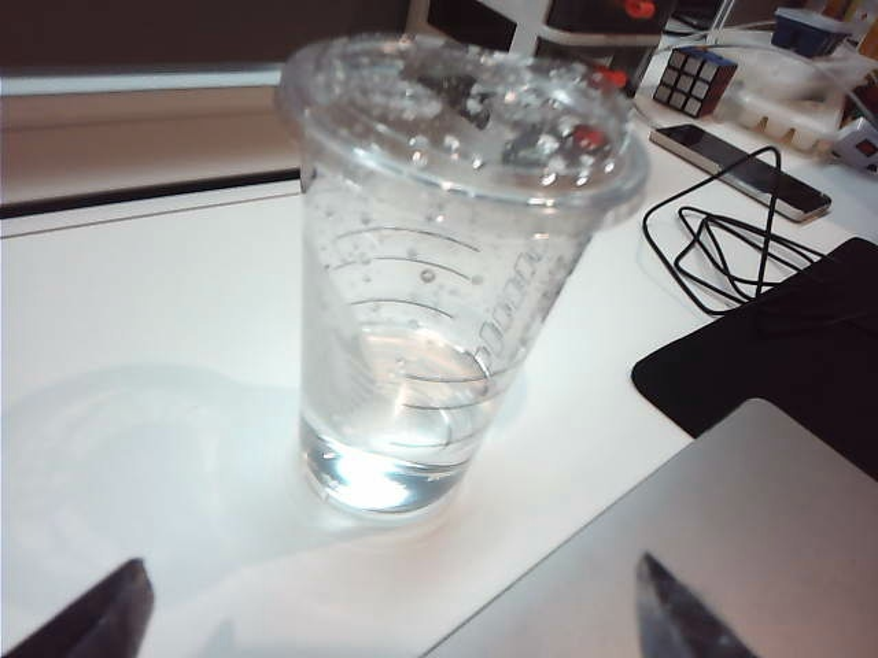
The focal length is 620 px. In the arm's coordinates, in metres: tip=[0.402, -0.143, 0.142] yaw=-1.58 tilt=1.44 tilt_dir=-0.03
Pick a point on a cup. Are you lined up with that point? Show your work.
Cup: at (441, 274)
Where the gripper would land, going straight down: below the image
Error right in the image ≈ 0.003 m
Error up in the image ≈ 0.072 m
Image right, in the arm's axes = (cos(yaw), sin(yaw)) = (cos(-1.58), sin(-1.58)) = (-0.009, -1.000)
Image up, in the arm's axes = (-sin(yaw), cos(yaw)) = (1.000, -0.009)
Move = error right * image right + error up * image up = 0.003 * (-0.009, -1.000) + 0.072 * (1.000, -0.009) = (0.072, -0.004) m
Goal = tip + move = (0.402, -0.143) + (0.072, -0.004) = (0.474, -0.147) m
Distance to move = sqrt(0.072^2 + (-0.004)^2) = 0.072 m
Lined up (within 0.02 m)? 0.072 >= 0.02, so no
